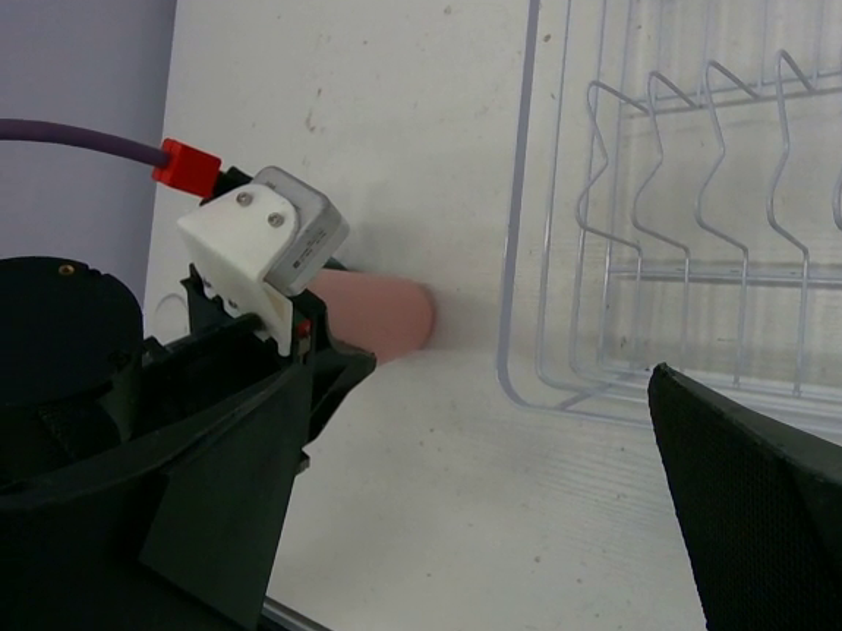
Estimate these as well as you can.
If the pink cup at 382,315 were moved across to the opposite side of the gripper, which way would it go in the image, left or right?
Right
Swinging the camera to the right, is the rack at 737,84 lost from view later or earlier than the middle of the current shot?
Later
